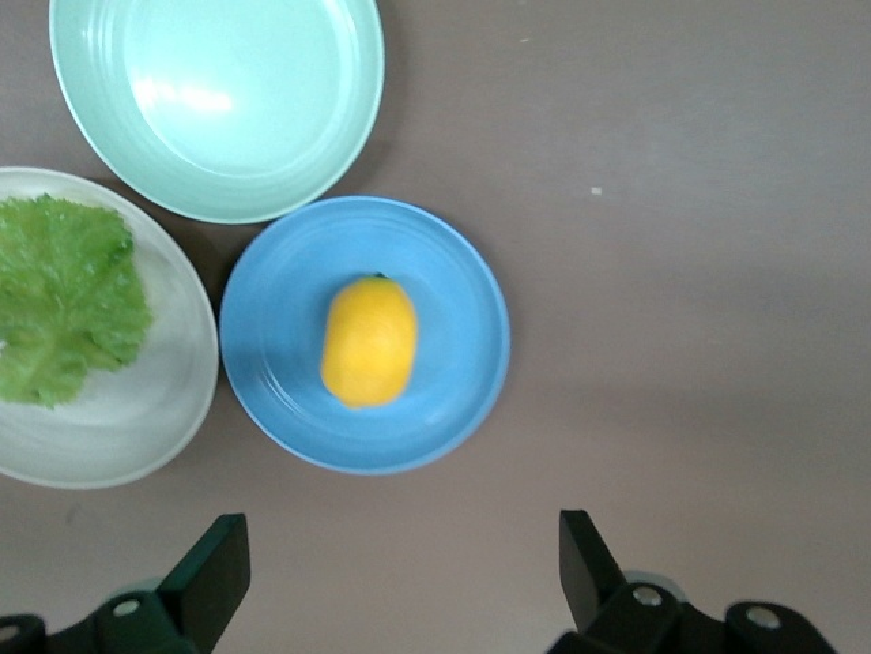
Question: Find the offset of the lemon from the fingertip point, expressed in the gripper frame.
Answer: The lemon is 3.0 cm to the left, 3.3 cm up and 16.5 cm forward.

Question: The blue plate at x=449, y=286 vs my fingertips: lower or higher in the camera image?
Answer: The blue plate at x=449, y=286 is higher in the camera image.

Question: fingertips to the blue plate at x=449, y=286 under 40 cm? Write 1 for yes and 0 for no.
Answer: 1

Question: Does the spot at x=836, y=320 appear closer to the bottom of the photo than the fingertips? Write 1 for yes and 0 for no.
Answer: 0.

